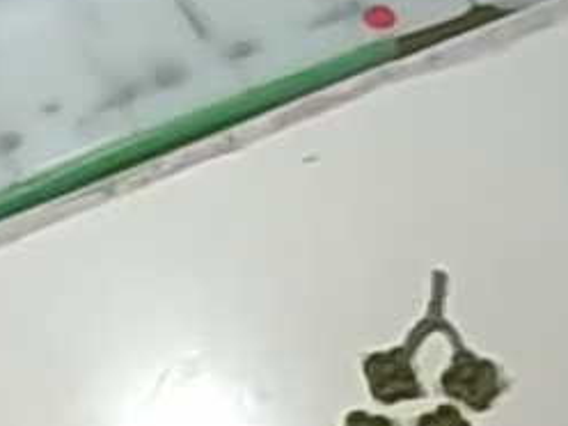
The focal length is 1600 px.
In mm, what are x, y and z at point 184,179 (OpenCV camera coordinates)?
(-29, -10, 474)

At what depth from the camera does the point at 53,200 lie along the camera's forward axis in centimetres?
46.7

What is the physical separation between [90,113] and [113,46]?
1.14 inches

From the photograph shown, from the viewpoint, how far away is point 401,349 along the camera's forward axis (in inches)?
17.04

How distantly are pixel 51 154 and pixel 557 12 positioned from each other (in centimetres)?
16.6

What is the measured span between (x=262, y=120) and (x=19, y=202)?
0.079m

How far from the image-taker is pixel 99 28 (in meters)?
0.497

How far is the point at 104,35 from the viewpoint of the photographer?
49.5 centimetres

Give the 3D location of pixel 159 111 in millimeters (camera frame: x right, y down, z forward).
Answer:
(-37, -30, 476)

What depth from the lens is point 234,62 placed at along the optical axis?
487 millimetres

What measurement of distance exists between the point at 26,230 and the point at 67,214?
0.043 feet

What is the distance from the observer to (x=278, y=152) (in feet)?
1.572

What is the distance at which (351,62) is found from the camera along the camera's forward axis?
49.4 cm

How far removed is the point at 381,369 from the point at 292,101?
99mm

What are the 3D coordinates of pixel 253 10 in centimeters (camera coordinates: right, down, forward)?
(-1.0, -6.3, 50.0)

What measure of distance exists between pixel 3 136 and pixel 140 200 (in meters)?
0.045

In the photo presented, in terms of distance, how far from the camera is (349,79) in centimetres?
49.4

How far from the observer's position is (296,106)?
1.606 feet
